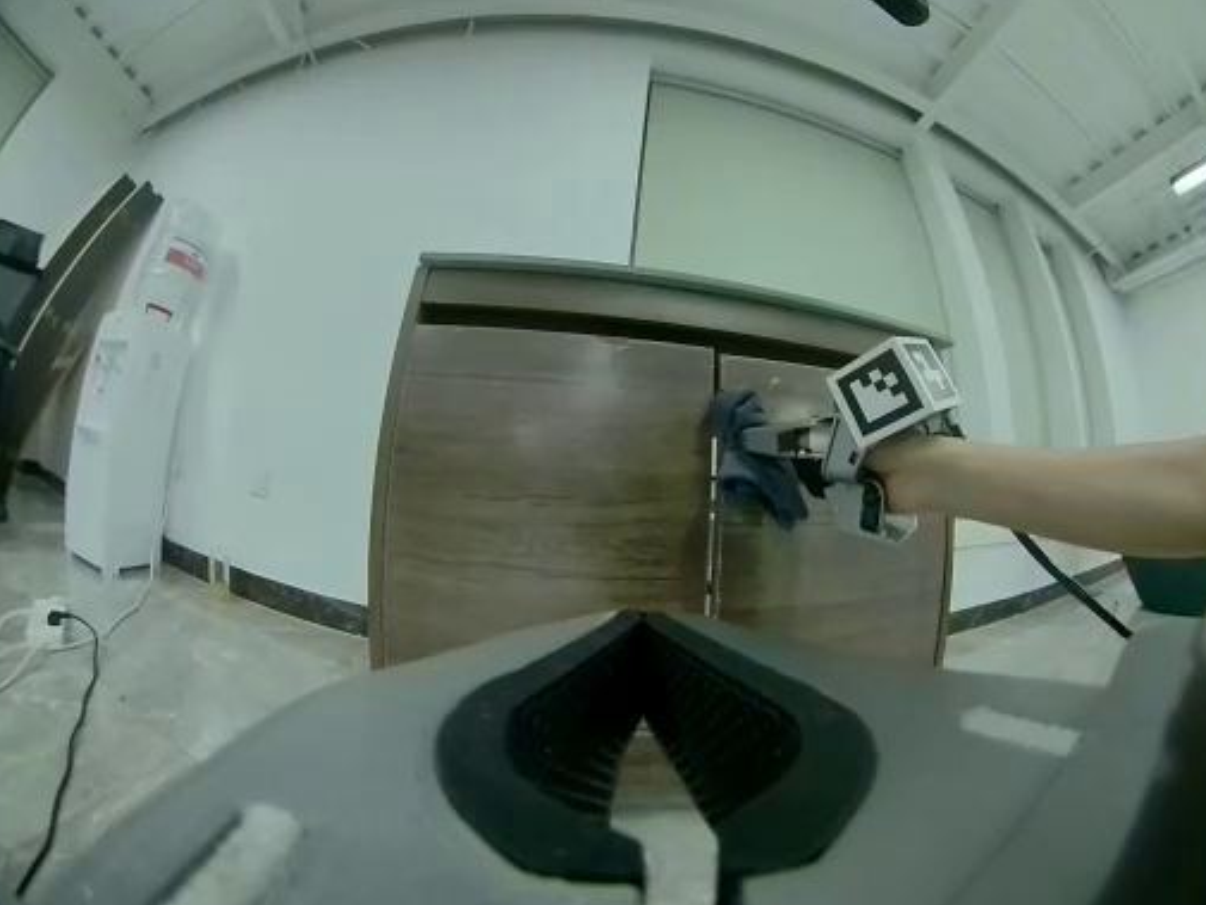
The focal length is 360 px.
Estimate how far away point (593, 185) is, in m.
1.037
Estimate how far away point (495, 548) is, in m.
0.351
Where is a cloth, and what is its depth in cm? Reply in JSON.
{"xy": [748, 478], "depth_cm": 35.4}
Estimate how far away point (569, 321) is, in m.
0.397
